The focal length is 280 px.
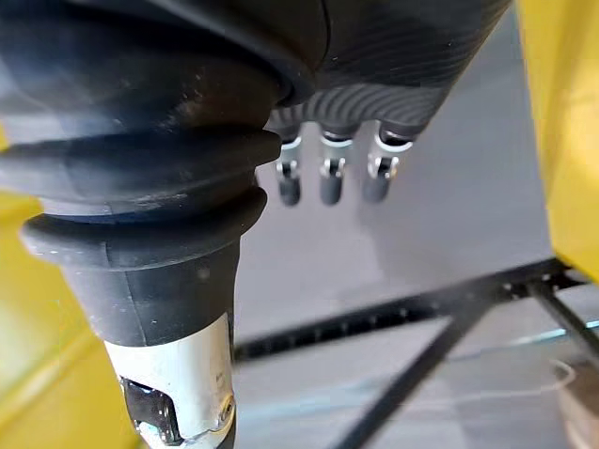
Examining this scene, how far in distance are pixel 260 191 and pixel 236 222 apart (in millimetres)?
15

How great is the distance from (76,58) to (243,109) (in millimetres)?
27

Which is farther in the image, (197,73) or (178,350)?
(178,350)

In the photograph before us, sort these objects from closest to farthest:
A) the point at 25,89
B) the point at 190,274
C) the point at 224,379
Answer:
the point at 25,89, the point at 190,274, the point at 224,379

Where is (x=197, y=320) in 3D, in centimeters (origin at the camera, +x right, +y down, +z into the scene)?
(-2.5, 2.4, 6.9)

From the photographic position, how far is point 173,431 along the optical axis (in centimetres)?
7.6

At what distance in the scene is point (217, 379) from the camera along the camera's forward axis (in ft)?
0.27

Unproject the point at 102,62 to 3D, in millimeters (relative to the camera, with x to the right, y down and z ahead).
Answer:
(-28, -23, 40)

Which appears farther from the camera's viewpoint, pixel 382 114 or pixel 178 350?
pixel 382 114

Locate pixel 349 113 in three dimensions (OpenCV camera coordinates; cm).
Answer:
(1.8, -4.0, 10.4)

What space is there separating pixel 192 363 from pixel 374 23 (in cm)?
9.4

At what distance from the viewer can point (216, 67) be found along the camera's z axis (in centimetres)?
4.8

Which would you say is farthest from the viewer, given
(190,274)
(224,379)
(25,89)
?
(224,379)

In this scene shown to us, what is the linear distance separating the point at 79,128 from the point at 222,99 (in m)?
0.02

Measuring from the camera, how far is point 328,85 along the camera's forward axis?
3.35 inches

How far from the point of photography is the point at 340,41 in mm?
69

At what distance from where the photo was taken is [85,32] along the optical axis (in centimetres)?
3.8

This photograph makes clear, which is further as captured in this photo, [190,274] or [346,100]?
[346,100]

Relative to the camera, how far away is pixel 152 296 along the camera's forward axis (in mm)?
61

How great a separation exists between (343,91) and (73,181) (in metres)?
0.07

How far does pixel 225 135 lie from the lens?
5.4cm

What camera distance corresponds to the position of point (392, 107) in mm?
103

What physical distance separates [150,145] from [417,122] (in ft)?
0.33
